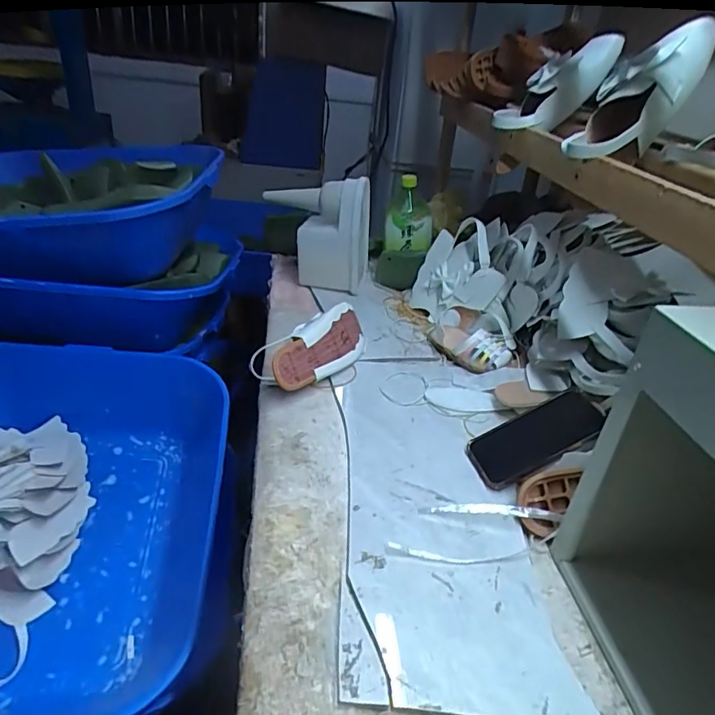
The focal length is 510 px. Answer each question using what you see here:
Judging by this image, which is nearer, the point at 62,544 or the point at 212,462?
the point at 62,544

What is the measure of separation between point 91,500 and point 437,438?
62.1 cm

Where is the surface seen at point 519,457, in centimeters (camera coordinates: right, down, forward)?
(18.1, 11.1, 57.1)

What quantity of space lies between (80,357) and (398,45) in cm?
89.3

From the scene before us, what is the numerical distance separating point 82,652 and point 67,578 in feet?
0.370

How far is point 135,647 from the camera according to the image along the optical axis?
726mm

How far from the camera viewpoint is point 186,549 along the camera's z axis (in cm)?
85.1

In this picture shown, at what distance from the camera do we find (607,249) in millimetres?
692

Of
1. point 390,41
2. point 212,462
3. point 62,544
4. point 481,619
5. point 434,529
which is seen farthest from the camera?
point 390,41

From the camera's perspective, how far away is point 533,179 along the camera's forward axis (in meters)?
1.024

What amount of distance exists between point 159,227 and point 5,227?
8.87 inches

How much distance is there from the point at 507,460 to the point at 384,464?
13.8 cm

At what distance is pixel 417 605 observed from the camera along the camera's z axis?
446 mm

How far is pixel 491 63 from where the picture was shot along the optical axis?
0.757 m

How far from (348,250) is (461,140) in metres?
0.311

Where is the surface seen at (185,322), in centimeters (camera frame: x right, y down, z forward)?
(-36.0, -7.2, 106.8)

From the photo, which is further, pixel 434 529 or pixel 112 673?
pixel 112 673

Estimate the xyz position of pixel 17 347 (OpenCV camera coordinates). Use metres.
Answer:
(-0.595, -0.018, 0.893)

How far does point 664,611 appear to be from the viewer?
0.473 meters

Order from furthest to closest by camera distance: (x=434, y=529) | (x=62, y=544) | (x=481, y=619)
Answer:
(x=62, y=544)
(x=434, y=529)
(x=481, y=619)

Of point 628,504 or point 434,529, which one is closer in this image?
point 628,504

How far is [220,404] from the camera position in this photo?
964 millimetres

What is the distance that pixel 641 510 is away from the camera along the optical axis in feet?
1.511
